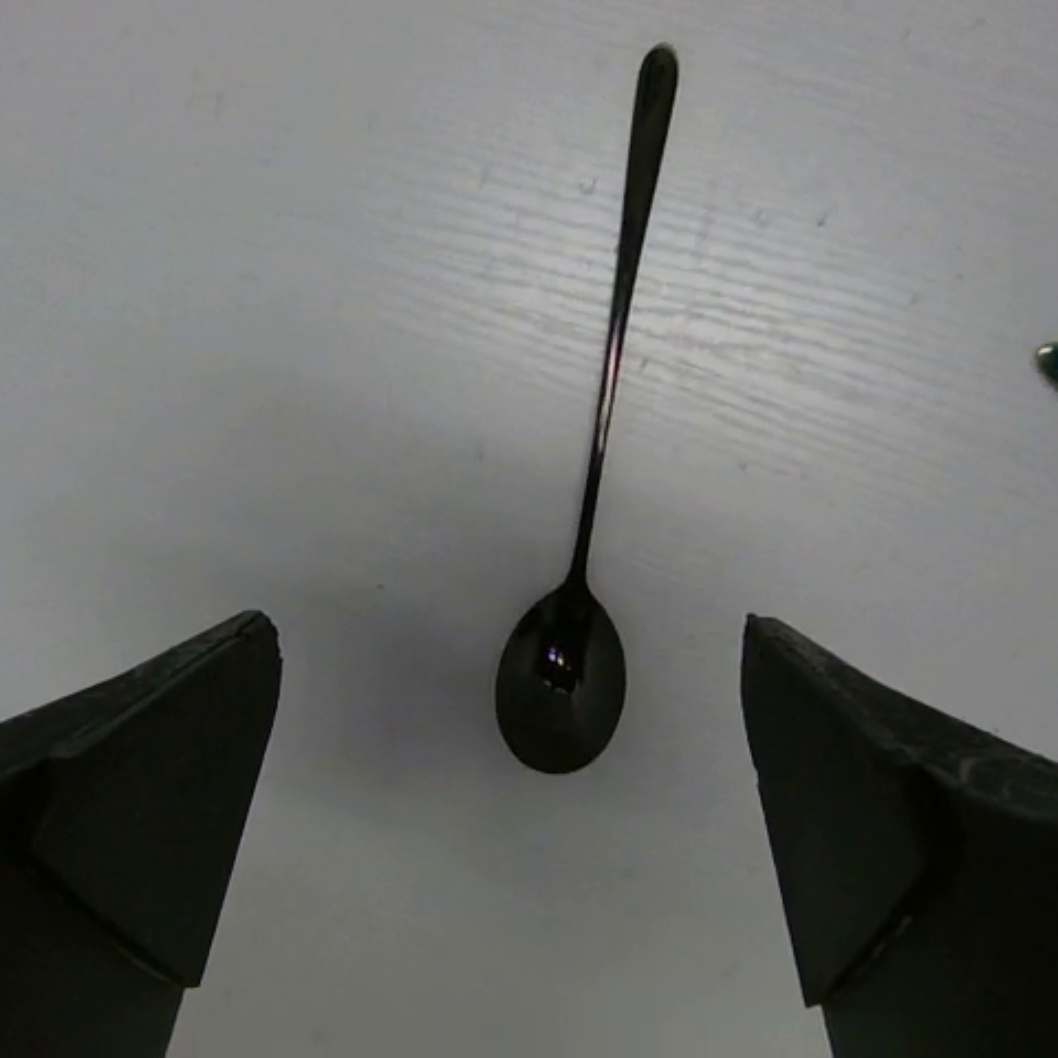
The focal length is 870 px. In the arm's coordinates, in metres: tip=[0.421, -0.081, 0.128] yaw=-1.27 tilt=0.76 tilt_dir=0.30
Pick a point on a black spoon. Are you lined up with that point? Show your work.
Black spoon: at (560, 684)
Spot straight below the gripper: (521, 546)
Gap right in the picture ≈ 0.012 m
Gap up in the picture ≈ -0.039 m
Picture right, in the arm's axes = (cos(yaw), sin(yaw)) = (cos(-1.27), sin(-1.27)) = (0.296, -0.955)
Picture up, in the arm's axes = (-sin(yaw), cos(yaw)) = (0.955, 0.296)
Move = gap right × picture right + gap up × picture up = 0.012 × (0.296, -0.955) + (-0.039) × (0.955, 0.296) = (-0.034, -0.023) m
Target = tip + move = (0.421, -0.081) + (-0.034, -0.023) = (0.387, -0.104) m
Length of the move = √((-0.034)² + (-0.023)²) = 0.041 m
Lined up (within 0.02 m)? 0.041 ≥ 0.02, so no
